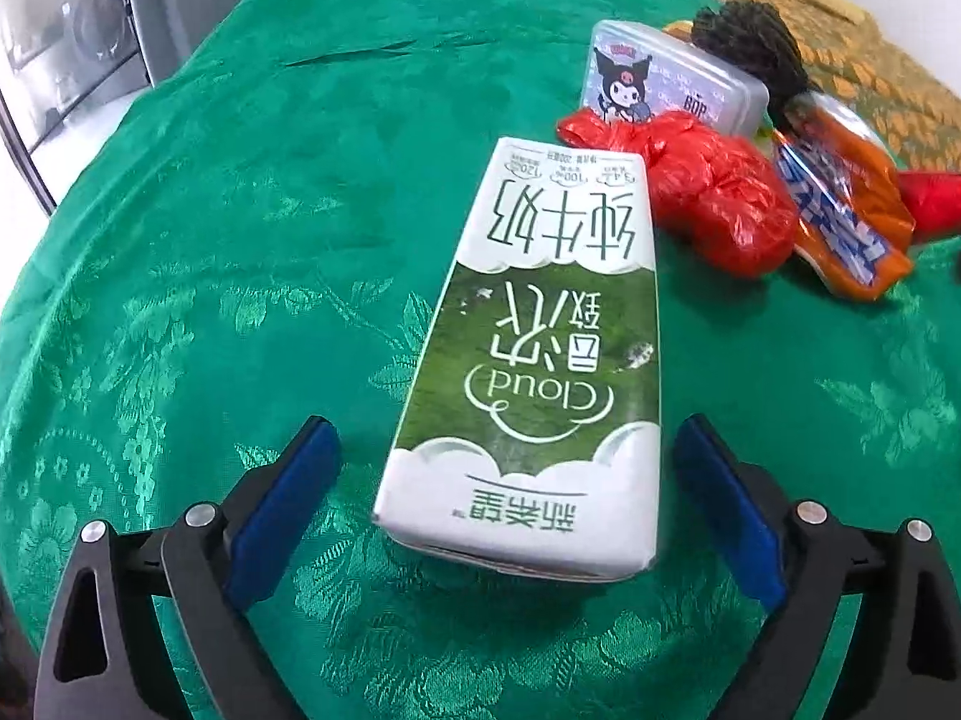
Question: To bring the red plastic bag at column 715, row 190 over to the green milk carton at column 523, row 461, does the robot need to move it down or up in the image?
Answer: down

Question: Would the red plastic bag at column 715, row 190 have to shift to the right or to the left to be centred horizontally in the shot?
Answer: left

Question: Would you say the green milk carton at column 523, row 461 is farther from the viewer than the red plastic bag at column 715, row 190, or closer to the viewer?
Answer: closer

